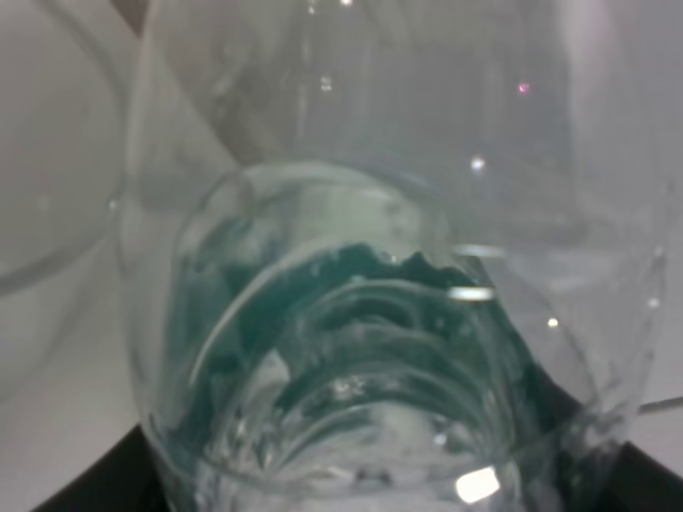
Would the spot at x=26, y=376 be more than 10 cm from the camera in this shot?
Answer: yes
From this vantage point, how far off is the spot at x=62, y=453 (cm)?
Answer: about 18.8 cm
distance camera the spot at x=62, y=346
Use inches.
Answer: about 7.9 in
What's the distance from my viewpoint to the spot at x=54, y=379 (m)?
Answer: about 0.195 m
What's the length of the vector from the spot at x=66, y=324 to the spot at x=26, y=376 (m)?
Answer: about 0.019 m
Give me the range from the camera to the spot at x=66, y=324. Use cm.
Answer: about 20.2 cm
